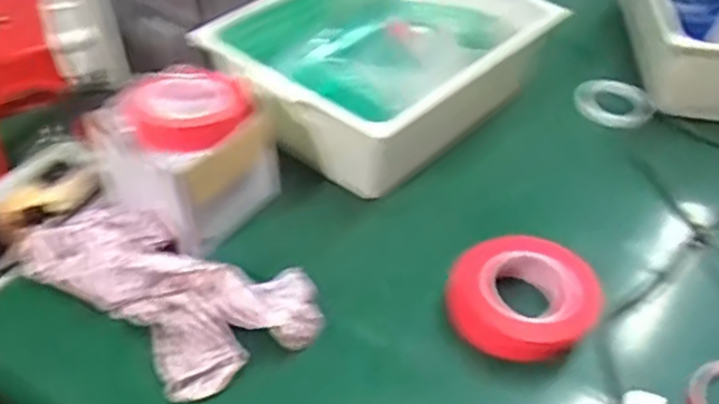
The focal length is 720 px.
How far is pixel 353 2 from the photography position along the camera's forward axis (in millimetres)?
967

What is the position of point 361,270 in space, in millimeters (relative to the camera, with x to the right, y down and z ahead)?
(2, 69, 726)

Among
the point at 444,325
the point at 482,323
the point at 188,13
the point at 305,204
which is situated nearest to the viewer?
the point at 482,323

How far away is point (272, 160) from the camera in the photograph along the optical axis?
0.76 meters

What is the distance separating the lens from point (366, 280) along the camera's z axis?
720 millimetres

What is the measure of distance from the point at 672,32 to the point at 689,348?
40.3cm

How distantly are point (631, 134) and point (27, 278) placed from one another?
728 millimetres

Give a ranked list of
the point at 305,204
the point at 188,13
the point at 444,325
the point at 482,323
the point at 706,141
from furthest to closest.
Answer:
the point at 188,13
the point at 706,141
the point at 305,204
the point at 444,325
the point at 482,323

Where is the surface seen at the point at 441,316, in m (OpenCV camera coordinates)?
(0.081, 0.113, 0.710)

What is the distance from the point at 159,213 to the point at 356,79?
286 millimetres

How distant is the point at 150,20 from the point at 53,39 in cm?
103.9

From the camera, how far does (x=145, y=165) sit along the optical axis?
666 mm

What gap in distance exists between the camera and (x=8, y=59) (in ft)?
4.99

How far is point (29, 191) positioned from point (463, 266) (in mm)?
455

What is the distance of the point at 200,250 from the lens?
72.3 centimetres

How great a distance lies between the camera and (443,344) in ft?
2.33

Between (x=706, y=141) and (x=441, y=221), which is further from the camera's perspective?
(x=706, y=141)

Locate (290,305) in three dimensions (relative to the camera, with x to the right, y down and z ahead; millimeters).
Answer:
(-62, 93, 648)

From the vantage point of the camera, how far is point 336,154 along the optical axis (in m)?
0.79

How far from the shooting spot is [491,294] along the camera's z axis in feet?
2.12

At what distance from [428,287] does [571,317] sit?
0.471ft

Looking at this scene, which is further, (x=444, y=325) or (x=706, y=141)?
(x=706, y=141)
